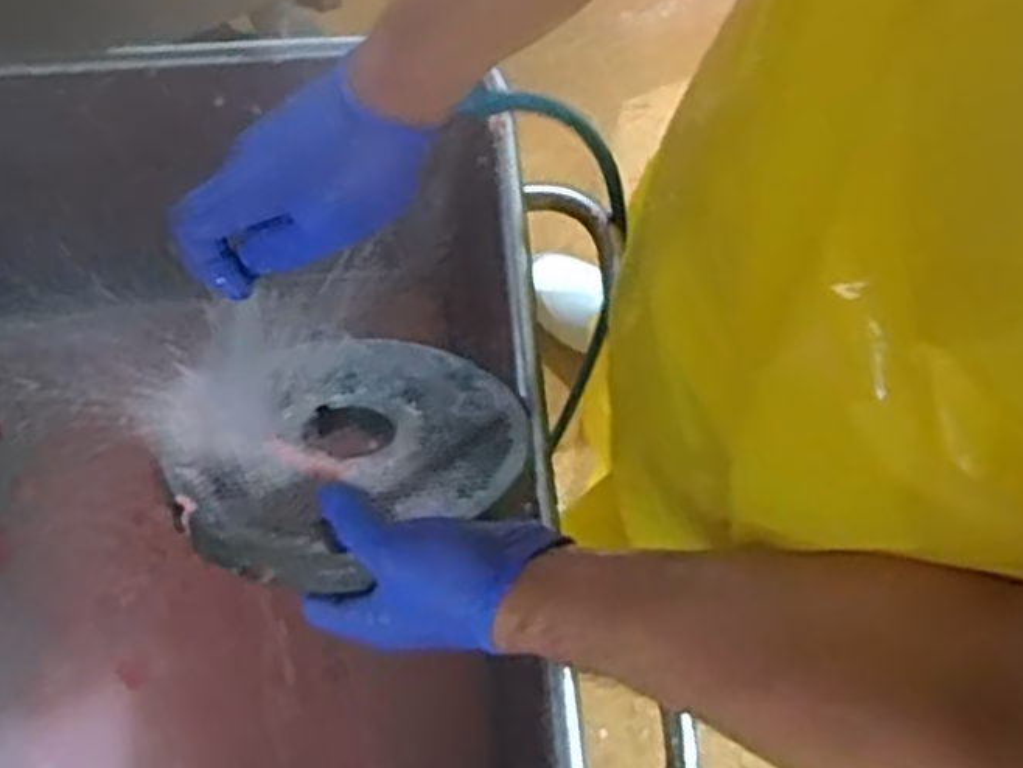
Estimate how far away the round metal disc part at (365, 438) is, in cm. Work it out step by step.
Opposite edges: (159, 467), (528, 467)
Real size ≈ 22.0 cm
Size in the image = 528 − 159 = 369 px
Focal length ≈ 1060 px
Depth = focal length × real size / size in the image = 1060 × 22.0 / 369 = 63.2 cm
